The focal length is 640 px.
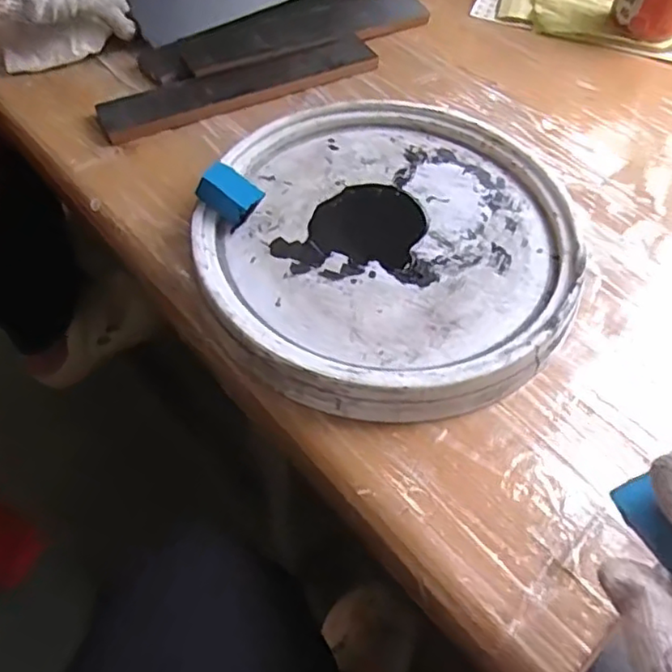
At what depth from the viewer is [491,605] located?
0.36m

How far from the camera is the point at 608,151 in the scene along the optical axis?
0.60 meters

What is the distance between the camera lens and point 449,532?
1.266 feet

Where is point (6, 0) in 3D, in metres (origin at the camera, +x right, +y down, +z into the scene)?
(-0.302, -0.308, 0.566)

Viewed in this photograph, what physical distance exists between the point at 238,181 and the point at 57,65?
0.31 meters

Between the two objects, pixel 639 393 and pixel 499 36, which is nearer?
pixel 639 393

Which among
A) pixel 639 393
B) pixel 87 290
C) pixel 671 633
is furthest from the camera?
pixel 87 290

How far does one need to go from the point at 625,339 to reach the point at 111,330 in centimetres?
81.6

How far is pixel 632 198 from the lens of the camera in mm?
561

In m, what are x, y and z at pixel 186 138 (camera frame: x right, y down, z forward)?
(-0.140, -0.187, 0.587)

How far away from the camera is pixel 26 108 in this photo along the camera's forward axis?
61.0 cm

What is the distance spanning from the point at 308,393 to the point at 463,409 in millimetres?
103

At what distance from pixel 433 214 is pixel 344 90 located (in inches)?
8.39

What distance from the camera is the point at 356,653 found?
0.81m

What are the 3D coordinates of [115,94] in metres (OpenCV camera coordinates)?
(-0.217, -0.240, 0.616)

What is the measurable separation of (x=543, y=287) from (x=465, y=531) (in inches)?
7.34

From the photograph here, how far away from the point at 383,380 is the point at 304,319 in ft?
0.26

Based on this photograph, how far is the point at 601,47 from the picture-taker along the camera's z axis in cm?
69.9

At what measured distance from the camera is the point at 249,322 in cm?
42.8

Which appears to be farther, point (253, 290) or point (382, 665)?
point (382, 665)

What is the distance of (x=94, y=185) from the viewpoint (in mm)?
542

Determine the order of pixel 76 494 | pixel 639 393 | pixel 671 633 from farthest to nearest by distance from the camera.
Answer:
pixel 76 494
pixel 639 393
pixel 671 633

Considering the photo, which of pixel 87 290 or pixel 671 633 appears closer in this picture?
pixel 671 633
